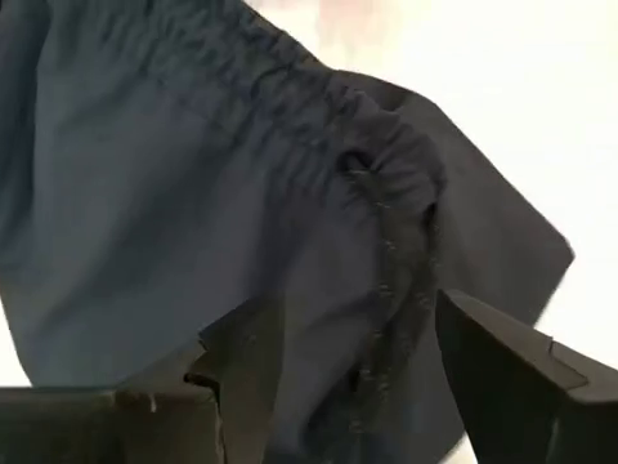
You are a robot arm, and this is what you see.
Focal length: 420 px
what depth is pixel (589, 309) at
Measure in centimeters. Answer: 21.6 centimetres.
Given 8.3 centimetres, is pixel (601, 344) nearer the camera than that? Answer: No.
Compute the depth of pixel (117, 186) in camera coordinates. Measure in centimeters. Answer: 20.7 centimetres.
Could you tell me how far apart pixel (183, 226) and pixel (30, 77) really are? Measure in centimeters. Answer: 11.3 centimetres.
